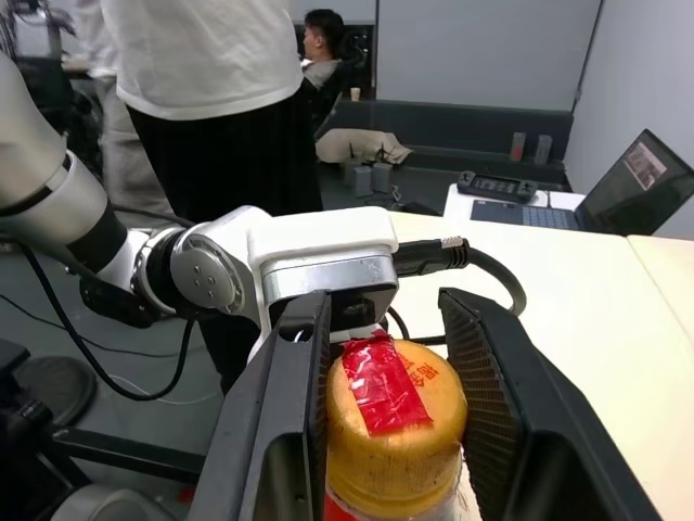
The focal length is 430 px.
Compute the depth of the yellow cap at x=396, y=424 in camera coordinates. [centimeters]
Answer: 7.7 cm.
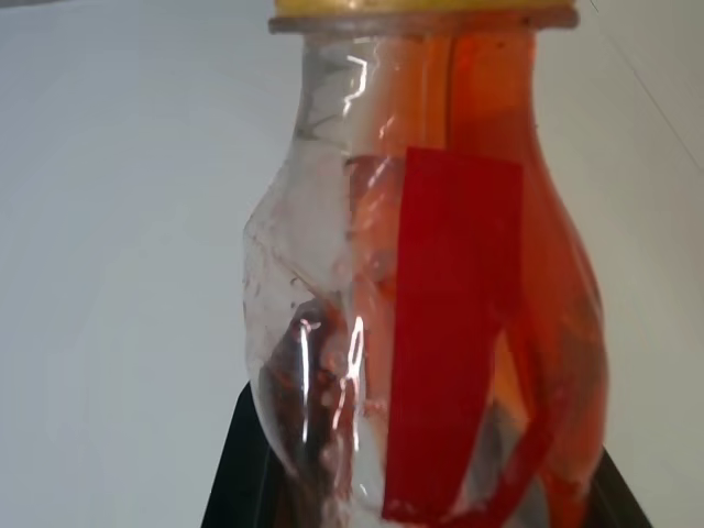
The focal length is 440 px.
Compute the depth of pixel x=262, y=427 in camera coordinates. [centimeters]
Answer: 6.5 cm.
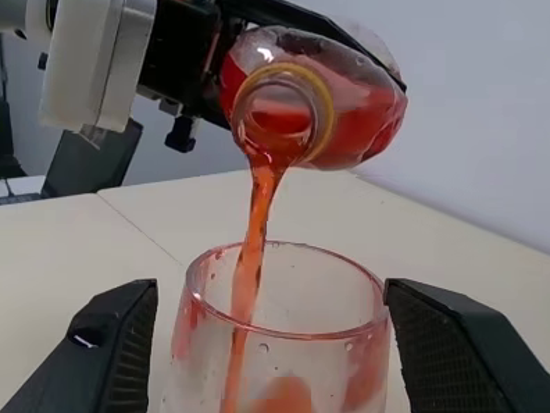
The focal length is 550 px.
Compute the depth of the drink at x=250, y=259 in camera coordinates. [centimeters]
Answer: 18.2 cm.
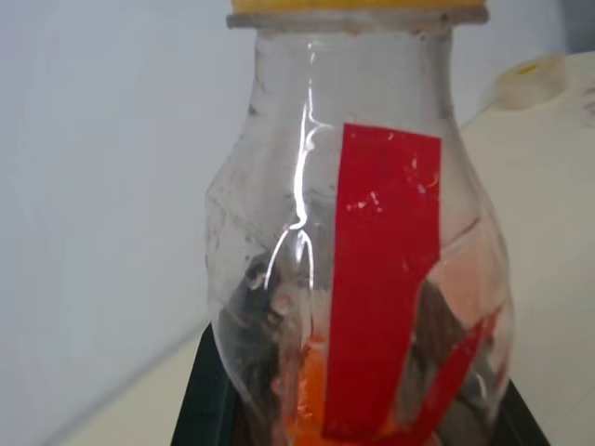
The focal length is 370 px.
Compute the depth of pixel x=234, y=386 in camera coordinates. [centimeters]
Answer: 6.4 cm.
